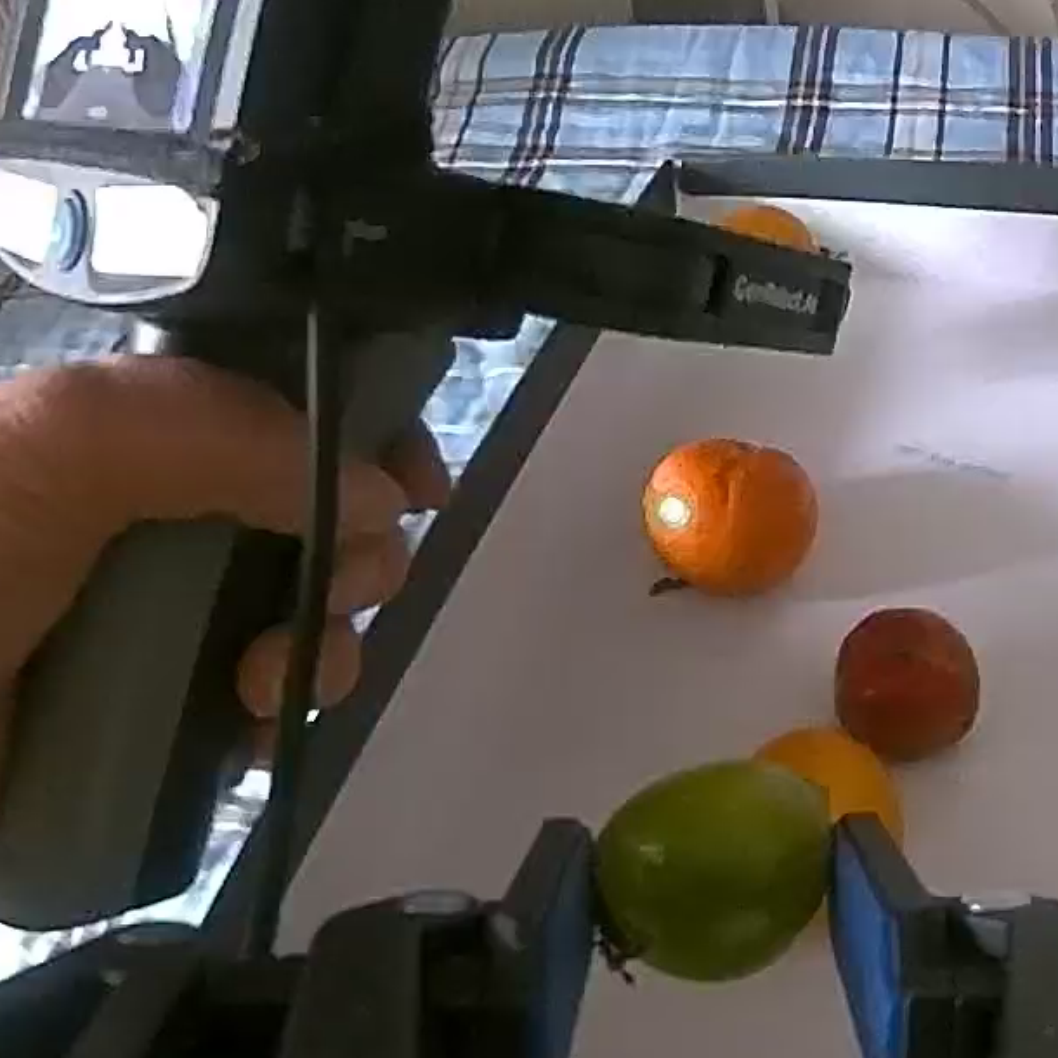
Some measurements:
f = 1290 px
For someone facing the lens head-on, which arm, left or right, would have to reach across their body to touch the red fruit at (x=907, y=677)? Format: JSON
Answer:
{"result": "right"}
If you trim the photo inward from its right edge, which gets cut off first, the red fruit at (x=907, y=677) or the green fruit at (x=715, y=857)? Format: JSON
Answer:
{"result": "the red fruit"}
Would the green fruit at (x=715, y=857) be left of centre in a horizontally flipped copy of this image? Format: JSON
Answer:
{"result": "yes"}
Would it be correct to say the green fruit at (x=715, y=857) sits farther from the lens than the red fruit at (x=907, y=677)? Format: JSON
Answer:
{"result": "no"}
If a lamp at the camera lit two equally pale objects, which would get more light, the green fruit at (x=715, y=857) or the red fruit at (x=907, y=677)? Format: JSON
Answer:
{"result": "the green fruit"}
